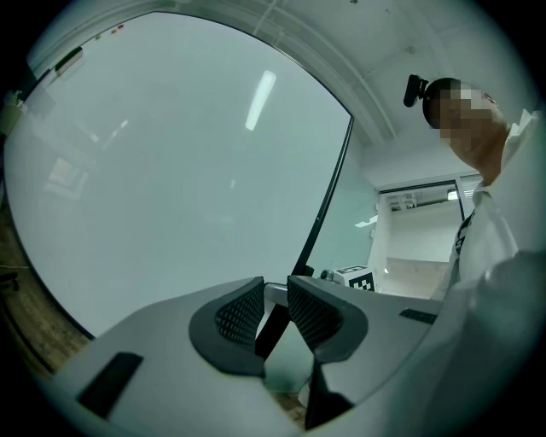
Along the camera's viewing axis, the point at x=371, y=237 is 117.2 cm out.
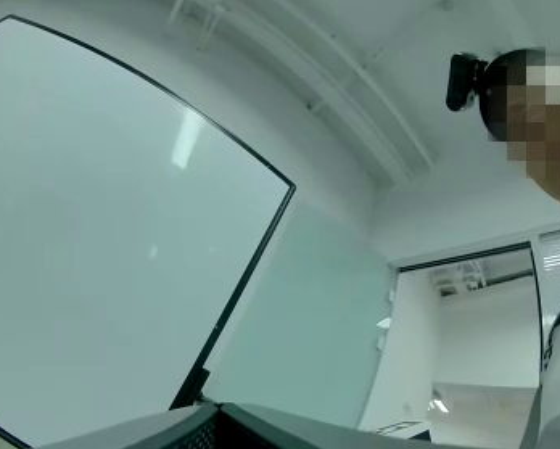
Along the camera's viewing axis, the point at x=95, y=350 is 31.8 cm out.
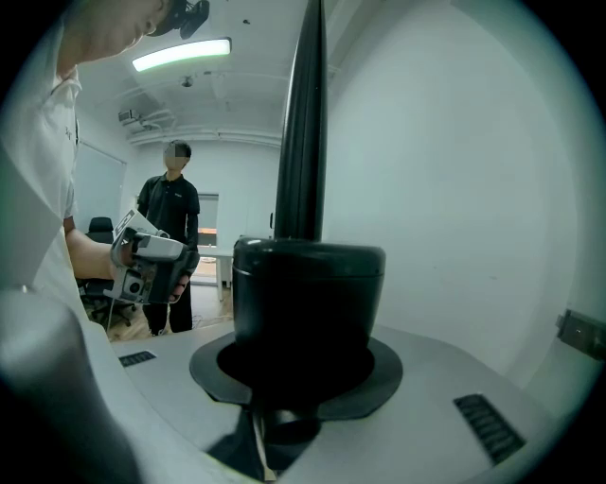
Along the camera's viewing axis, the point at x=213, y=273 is 264.3 cm out.
